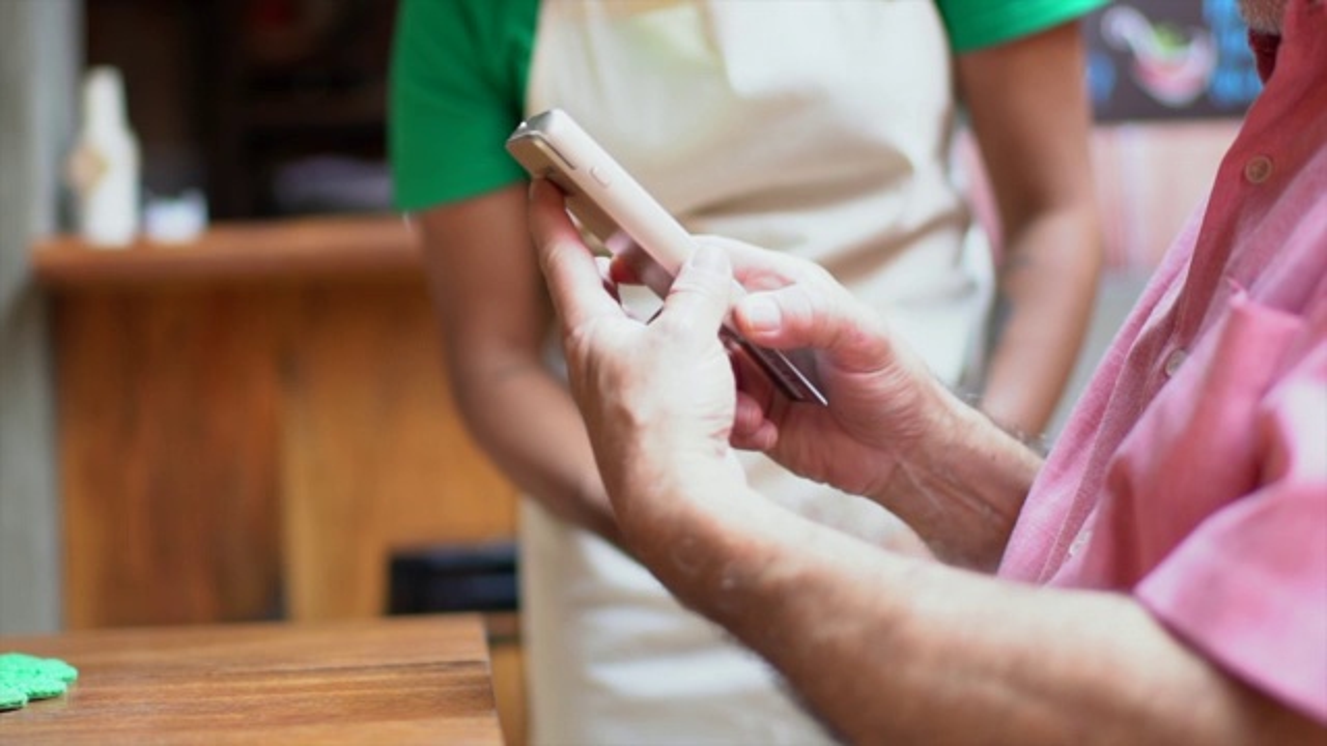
Give the depth of the smartphone at 635,226 relative to the camera. [cm] No need to be exact. Say it as you would aloud. -> one hundred eight centimetres
Quick one: the surface at 1184,508 or the surface at 424,3, which is farther out from the camera? -> the surface at 424,3
Please give distance of the surface at 424,3 from the smartphone at 635,226. [cm] No need to be exact. Say it as you would aloud. -> thirty-seven centimetres
Estimate the distance between the camera and the surface at 440,25. [cm] No need to be exact. Say it as you would aloud. -> one hundred forty centimetres
Let me know the depth of the surface at 484,206. [cm] No need to be exact. Say it as you would aloud. -> one hundred forty-three centimetres
Estimate how far the surface at 1184,508 lies from the surface at 440,25 in the physical scene. [cm] No need to be exact. Say it as you would aloud. -> fifty-seven centimetres
